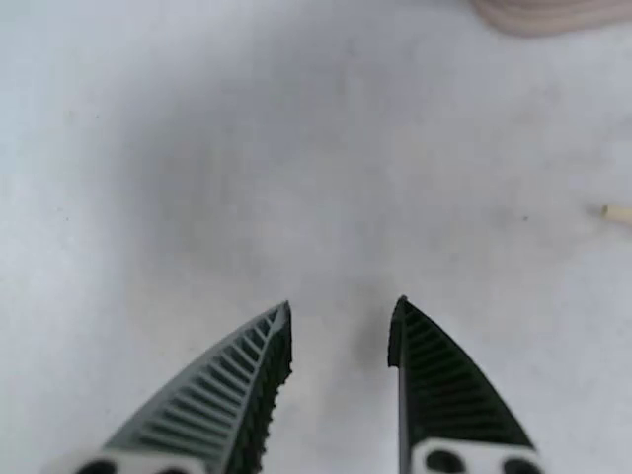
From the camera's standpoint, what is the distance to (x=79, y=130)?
0.762 feet

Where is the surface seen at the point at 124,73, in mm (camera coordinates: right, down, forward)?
(-96, -83, 226)

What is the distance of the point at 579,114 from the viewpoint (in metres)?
0.157

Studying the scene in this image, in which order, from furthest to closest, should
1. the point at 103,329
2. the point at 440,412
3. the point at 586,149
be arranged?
the point at 103,329 > the point at 586,149 > the point at 440,412

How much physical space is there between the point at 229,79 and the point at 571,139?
0.143m

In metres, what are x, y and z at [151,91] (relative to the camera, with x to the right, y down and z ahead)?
(-0.081, -0.072, 0.221)

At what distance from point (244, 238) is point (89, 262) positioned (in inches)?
3.36

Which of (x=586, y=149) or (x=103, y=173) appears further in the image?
(x=103, y=173)

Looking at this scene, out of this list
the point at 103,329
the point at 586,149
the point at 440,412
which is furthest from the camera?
the point at 103,329

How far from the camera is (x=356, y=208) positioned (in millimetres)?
181

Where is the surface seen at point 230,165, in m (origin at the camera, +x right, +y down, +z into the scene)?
(-0.038, -0.032, 0.200)

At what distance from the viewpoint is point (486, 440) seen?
83 mm

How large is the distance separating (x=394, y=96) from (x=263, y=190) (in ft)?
0.219

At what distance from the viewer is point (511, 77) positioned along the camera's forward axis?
164 millimetres

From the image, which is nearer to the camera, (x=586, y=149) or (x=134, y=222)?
(x=586, y=149)

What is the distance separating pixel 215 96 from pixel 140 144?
4.6cm

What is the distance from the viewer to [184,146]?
0.691 ft

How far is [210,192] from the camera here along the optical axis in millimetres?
202

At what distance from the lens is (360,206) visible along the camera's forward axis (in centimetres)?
18.1

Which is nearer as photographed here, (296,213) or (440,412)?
(440,412)

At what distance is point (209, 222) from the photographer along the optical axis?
0.660 feet

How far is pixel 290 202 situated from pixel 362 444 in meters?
0.100

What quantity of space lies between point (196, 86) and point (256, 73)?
3.2cm
